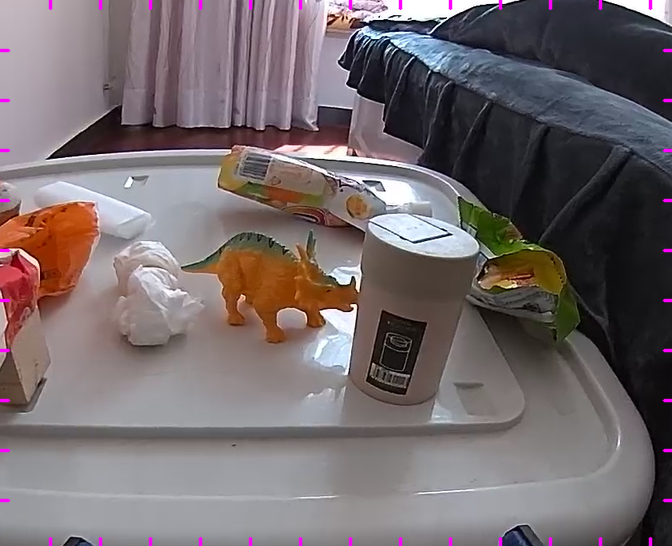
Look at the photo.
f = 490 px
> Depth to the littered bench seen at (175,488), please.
16.6 cm
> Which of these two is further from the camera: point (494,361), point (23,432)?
Point (494,361)
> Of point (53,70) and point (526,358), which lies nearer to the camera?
Point (526,358)
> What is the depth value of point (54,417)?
18.5 cm
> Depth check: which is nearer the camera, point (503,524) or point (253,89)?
Point (503,524)
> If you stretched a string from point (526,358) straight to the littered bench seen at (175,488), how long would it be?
20.7 cm
